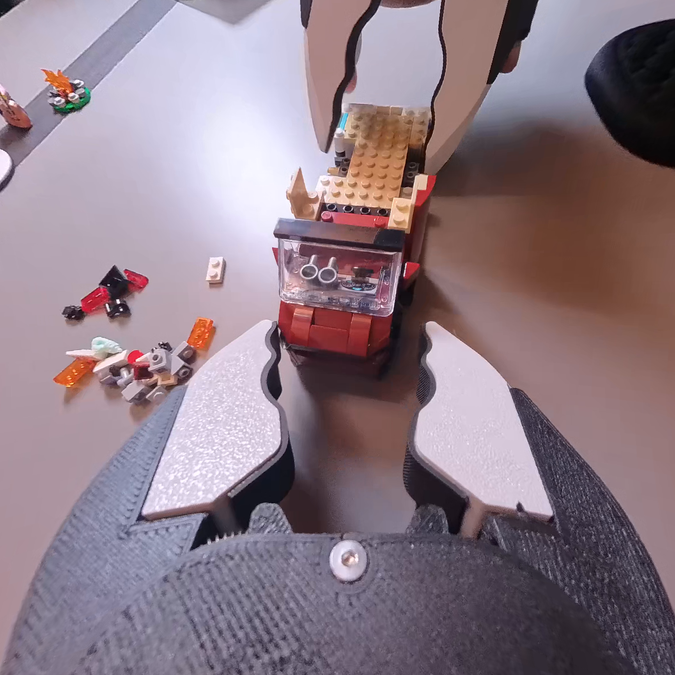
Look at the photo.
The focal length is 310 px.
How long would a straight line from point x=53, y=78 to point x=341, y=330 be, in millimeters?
Just about 342 mm.
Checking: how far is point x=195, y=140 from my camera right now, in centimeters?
24.6 cm.
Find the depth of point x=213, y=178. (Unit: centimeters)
22.8 cm, roughly.
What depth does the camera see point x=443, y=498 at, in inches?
It's 2.6 in away.
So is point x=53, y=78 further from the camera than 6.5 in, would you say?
yes
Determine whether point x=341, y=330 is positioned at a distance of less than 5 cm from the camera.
no
